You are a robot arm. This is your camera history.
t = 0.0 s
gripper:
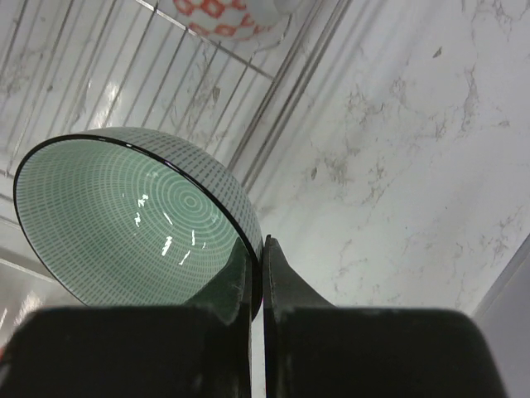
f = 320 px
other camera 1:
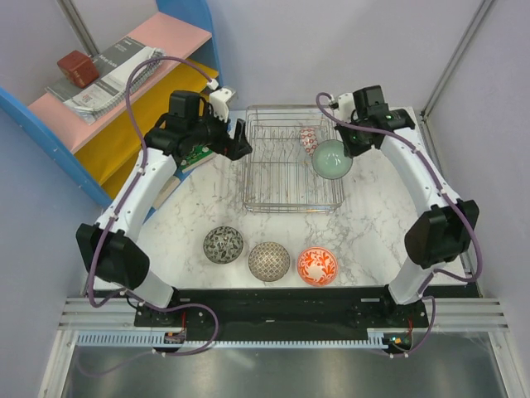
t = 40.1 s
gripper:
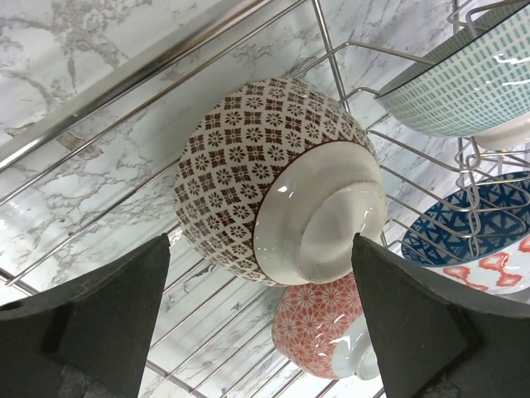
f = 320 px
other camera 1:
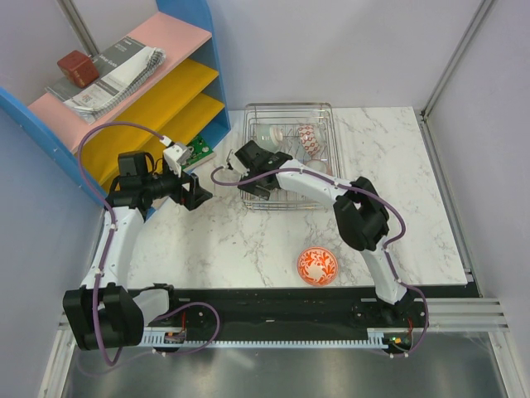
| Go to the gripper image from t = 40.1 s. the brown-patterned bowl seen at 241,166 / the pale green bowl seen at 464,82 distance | 93 mm |
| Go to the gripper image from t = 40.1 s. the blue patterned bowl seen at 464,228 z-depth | 271 mm |
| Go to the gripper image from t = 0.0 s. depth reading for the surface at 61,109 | 308 mm |
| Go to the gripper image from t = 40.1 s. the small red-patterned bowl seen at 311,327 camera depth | 226 mm |
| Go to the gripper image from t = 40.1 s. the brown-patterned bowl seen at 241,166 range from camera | 135 mm |
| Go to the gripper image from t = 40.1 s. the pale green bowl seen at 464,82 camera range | 124 mm |
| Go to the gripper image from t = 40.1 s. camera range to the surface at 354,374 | 225 mm |
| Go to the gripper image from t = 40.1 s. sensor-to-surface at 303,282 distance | 157 mm |
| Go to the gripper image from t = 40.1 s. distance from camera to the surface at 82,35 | 141 mm |
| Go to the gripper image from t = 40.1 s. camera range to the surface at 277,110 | 141 mm |
